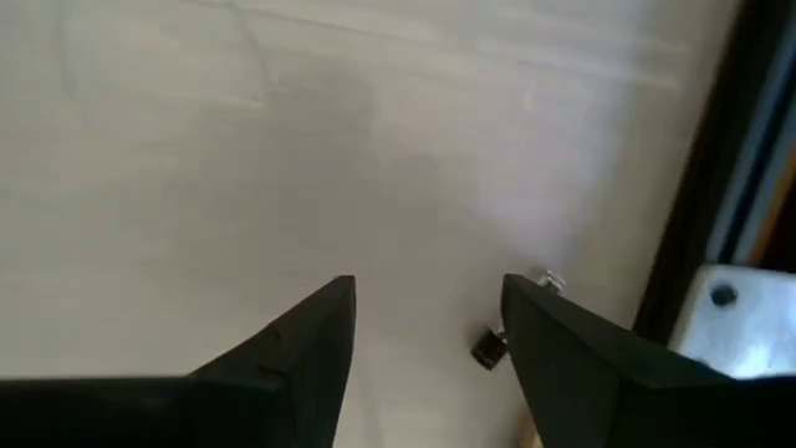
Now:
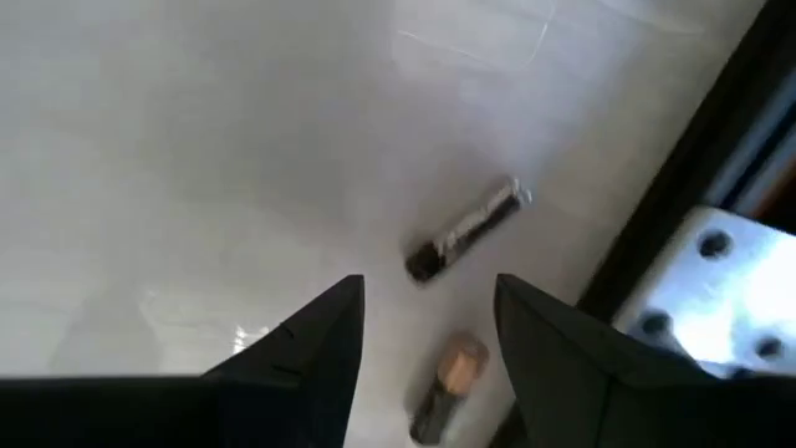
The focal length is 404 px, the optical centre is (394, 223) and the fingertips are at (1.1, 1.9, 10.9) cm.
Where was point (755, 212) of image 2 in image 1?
[753, 259]
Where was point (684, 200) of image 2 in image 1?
[691, 262]
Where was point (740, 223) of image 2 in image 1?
[740, 272]
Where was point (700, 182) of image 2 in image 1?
[697, 244]
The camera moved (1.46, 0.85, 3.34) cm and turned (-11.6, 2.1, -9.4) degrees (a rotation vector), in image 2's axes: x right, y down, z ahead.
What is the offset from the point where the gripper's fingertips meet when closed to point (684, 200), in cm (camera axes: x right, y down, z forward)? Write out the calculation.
Same point in image 1: (691, 262)
Lens distortion: small
Without the rotation = (691, 262) rotated by (11.6, -2.1, 9.4) degrees = (663, 226)
Shift in y = 226 - 200 = 26 px
Pixels from centre = 226 - 223 = 3 px
Depth = (focal length × move down - pixels from centre × move ahead) / shift = (404 × 0.85 - 3 × 3.34) / 26 = (343.4 - 10.02) / 26 = 333.38 / 26 = 12.8 cm
Right of the camera = (x - centre x) × depth / focal length = (684 - 394) × 12.8 / 404 = 9.2 cm
Down from the camera = (y - centre y) × depth / focal length = (200 - 223) × 12.8 / 404 = -0.7 cm
Offset = (right, down, depth) - fingertips = (9.2, -0.7, 12.8) - (1.1, 1.9, 10.9) = (8.1, -2.6, 1.9) cm
Would closing now pinch that exact spot? no
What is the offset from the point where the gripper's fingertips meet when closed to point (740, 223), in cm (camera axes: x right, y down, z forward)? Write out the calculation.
Same point in image 1: (740, 272)
Lens distortion: small
Without the rotation = (740, 272) rotated by (11.6, -2.1, 9.4) degrees = (704, 242)
Shift in x = 704 - 740 = -36 px
Pixels from centre = 704 - 394 = 310 px
Depth = (focal length × move right - pixels from centre × move ahead) / shift = (404 × 1.46 - 310 × 3.34) / (-36) = (589.84 - 1035.4) / (-36) = -445.56 / (-36) = 12.4 cm
Right of the camera ≈ 10.8 cm
Down from the camera ≈ 0.0 cm
Offset = (right, down, depth) - fingertips = (10.8, 0.0, 12.4) - (1.1, 1.9, 10.9) = (9.7, -1.9, 1.5) cm
Would closing now pinch that exact spot? no
